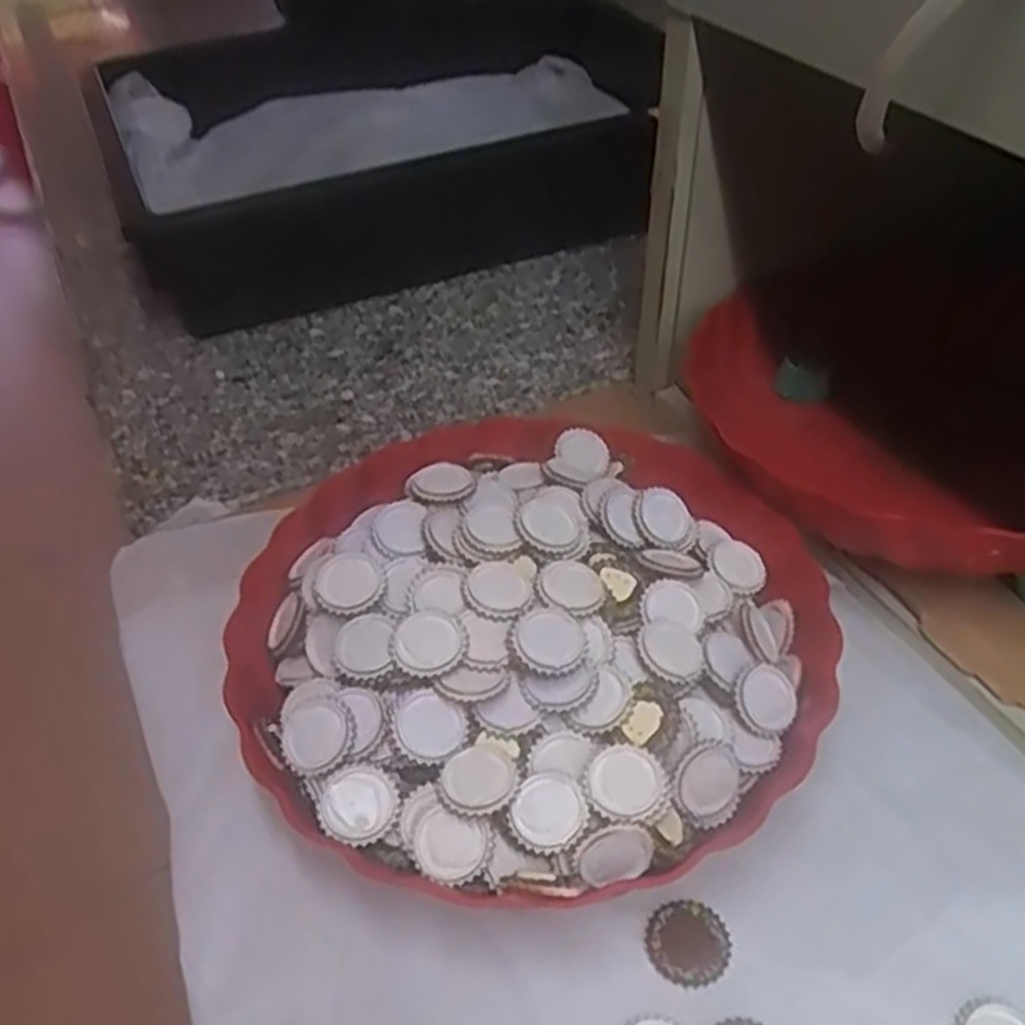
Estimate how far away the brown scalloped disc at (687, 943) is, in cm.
32.3
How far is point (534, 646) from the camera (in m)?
0.36
